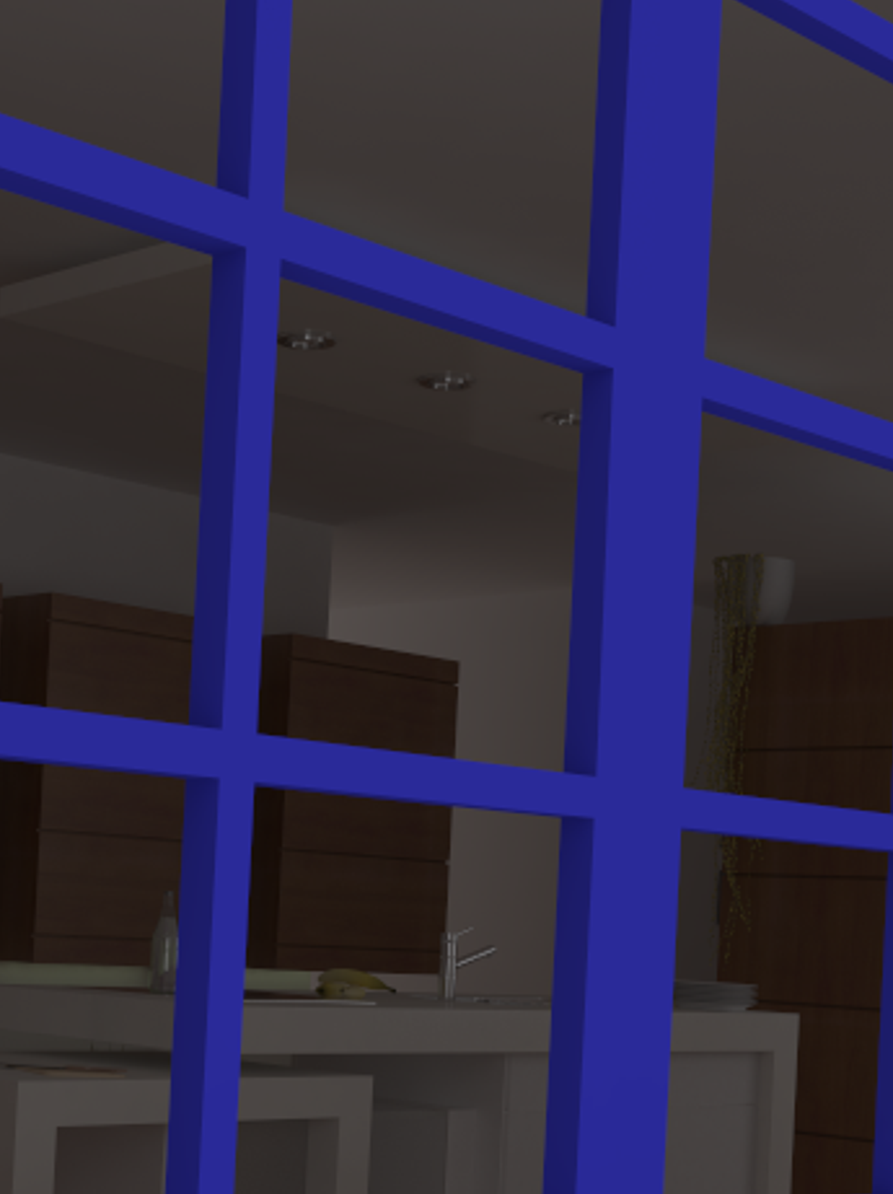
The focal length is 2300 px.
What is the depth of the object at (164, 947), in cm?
521.0
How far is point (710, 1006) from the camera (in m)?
6.181
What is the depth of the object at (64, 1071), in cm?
475.5
